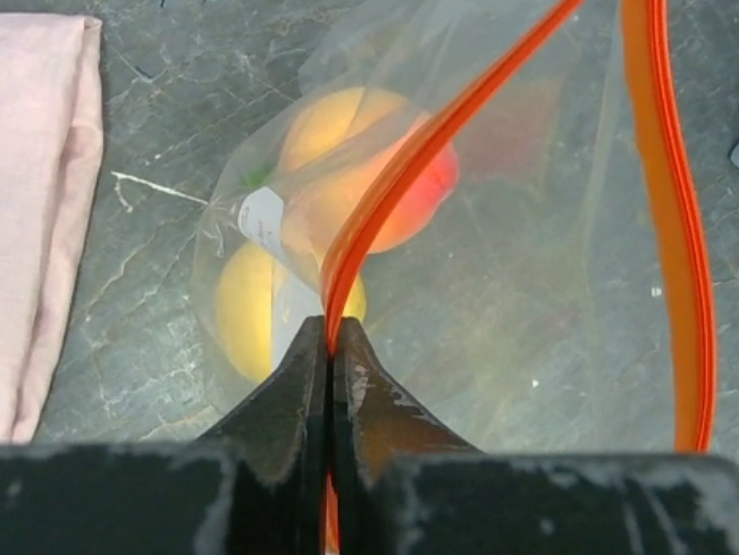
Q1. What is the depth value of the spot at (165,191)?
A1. 35.5 centimetres

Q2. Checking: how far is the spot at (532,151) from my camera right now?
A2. 38.1 centimetres

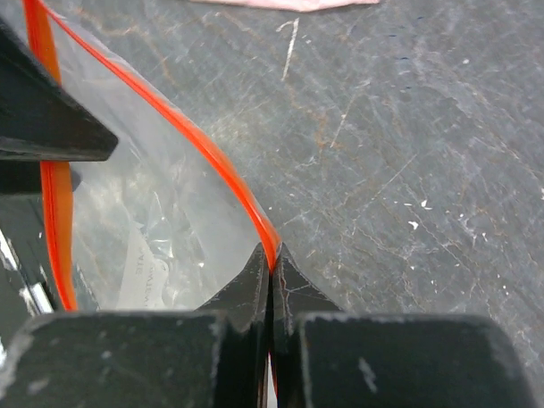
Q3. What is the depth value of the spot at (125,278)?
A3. 38.1 centimetres

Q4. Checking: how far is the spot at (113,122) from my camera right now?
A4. 38.3 centimetres

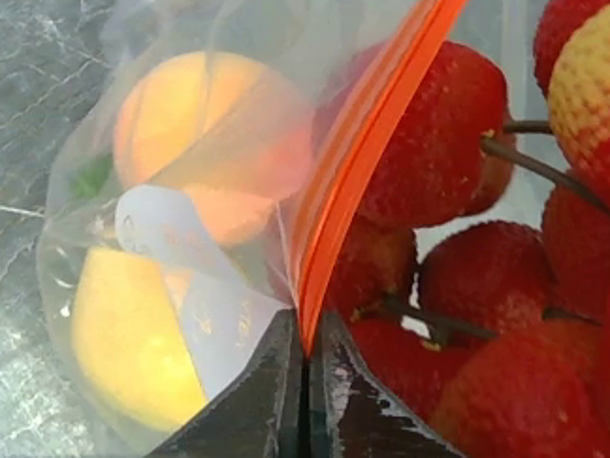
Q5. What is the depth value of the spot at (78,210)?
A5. 34.5 centimetres

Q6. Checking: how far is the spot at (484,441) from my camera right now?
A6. 11.0 centimetres

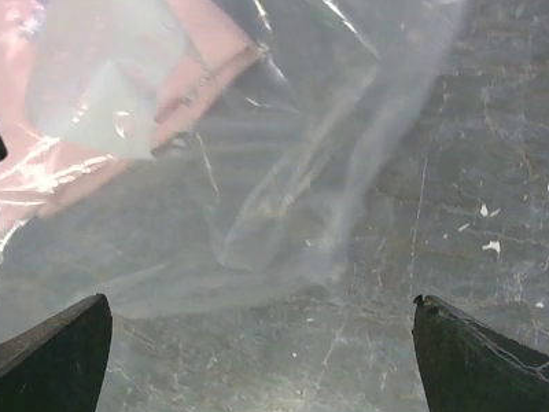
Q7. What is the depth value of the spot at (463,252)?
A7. 35.8 centimetres

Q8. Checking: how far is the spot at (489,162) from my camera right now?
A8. 36.8 centimetres

